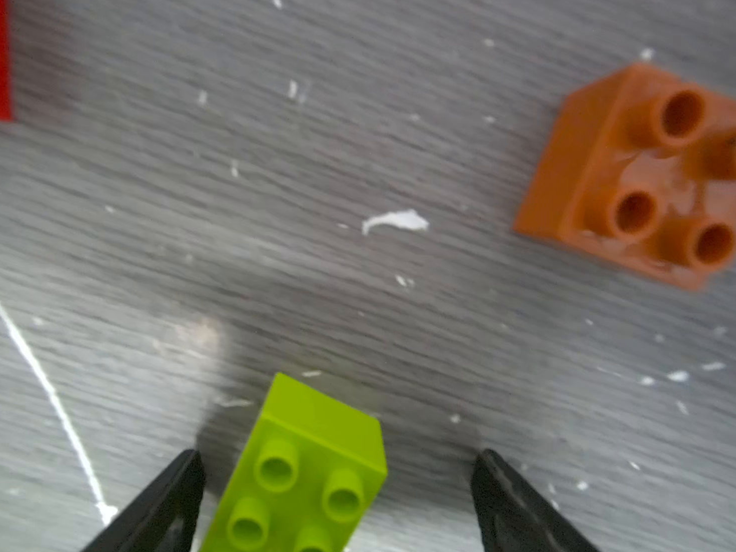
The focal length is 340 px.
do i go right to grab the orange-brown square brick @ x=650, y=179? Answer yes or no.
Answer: Yes.
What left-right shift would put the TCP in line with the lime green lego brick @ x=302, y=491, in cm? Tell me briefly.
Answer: Roughly 1.0 centimeters left for the lime green lego brick @ x=302, y=491.
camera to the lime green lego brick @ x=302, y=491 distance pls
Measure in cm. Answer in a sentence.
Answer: It's 7.5 centimeters away.
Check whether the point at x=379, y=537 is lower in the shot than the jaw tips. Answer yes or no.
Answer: Yes.
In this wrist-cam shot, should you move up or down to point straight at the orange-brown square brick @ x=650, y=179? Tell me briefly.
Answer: Up, in the camera frame.
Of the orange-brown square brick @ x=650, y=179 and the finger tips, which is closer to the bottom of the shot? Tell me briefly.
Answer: The finger tips are nearer the bottom of the shot than the orange-brown square brick @ x=650, y=179.
